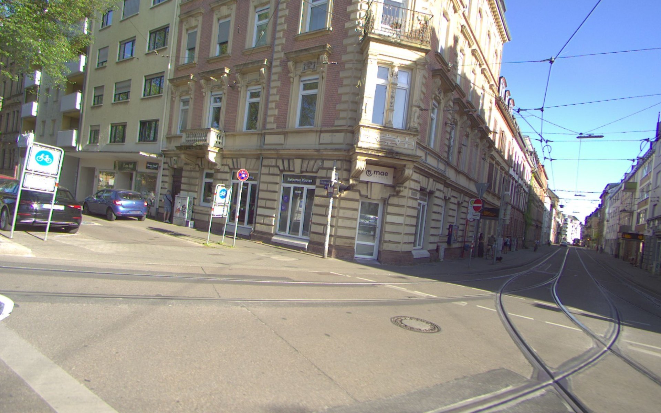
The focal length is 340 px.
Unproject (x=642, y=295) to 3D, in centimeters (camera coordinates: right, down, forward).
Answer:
(1288, 318, 1410)

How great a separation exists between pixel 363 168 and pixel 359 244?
3.12 meters

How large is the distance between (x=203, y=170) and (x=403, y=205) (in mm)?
10759

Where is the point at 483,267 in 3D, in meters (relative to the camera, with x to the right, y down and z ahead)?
(7.42, 2.46, 16.61)

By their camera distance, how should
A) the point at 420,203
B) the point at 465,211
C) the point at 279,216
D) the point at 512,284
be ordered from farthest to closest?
the point at 465,211 → the point at 420,203 → the point at 279,216 → the point at 512,284

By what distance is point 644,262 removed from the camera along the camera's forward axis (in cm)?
3525

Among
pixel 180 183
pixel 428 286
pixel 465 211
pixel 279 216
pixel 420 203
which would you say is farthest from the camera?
pixel 465 211

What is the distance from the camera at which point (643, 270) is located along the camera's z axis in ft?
104

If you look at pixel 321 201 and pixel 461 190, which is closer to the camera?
pixel 321 201

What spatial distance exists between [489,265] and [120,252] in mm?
17741

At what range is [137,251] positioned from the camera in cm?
901

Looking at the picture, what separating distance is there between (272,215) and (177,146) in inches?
328

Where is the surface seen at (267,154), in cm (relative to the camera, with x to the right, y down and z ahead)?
(-283, -258, 1490)

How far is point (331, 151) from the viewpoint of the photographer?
506 inches

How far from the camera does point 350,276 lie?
30.5ft

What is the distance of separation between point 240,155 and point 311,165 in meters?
4.37

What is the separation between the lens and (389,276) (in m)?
10.1

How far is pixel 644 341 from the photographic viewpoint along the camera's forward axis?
6207mm

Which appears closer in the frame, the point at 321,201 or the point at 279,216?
the point at 321,201

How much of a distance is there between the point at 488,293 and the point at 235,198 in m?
11.9

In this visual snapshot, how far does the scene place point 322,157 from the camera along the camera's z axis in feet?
43.6

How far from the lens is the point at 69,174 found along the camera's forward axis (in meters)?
31.0

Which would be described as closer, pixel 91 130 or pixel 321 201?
pixel 321 201
